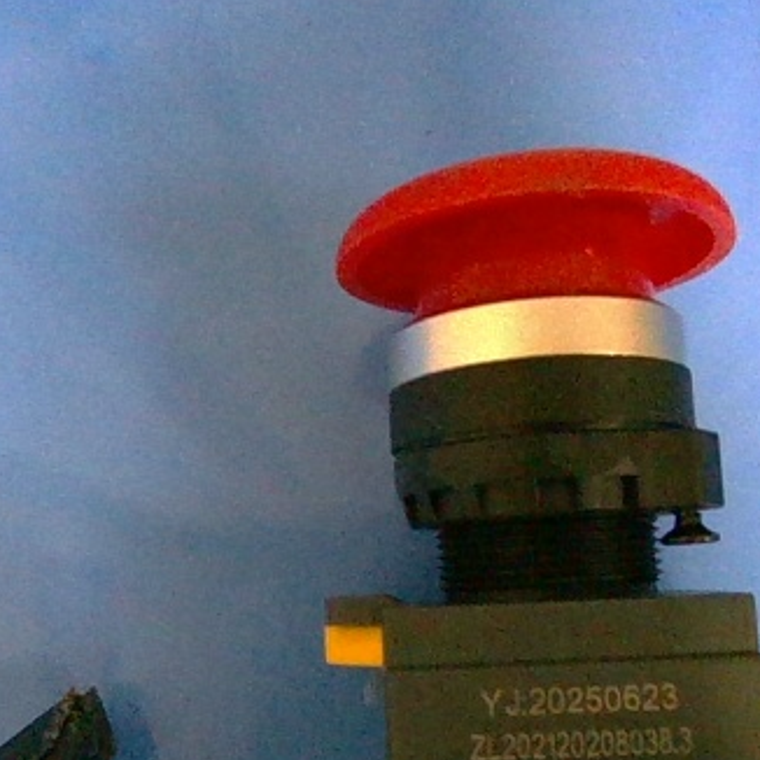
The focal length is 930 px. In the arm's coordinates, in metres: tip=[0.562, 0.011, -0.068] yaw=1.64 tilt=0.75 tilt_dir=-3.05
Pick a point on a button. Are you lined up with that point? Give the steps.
Button: at (558, 632)
Where the gripper would land if it went straight down: (465, 704)
Offset right in the image: about 0.005 m
Offset up in the image: about 0.006 m
Image right, in the arm's axes = (cos(yaw), sin(yaw)) = (cos(1.64), sin(1.64)) = (-0.069, 0.998)
Image up, in the arm's axes = (-sin(yaw), cos(yaw)) = (-0.998, -0.069)
Move = offset right * image right + offset up * image up = 0.005 * (-0.069, 0.998) + 0.006 * (-0.998, -0.069) = (-0.006, 0.005) m
Goal = tip + move = (0.562, 0.011) + (-0.006, 0.005) = (0.556, 0.016) m
Length of the move = sqrt((-0.006)^2 + 0.005^2) = 0.008 m
Lined up (within 0.02 m)? 0.008 < 0.02, so yes
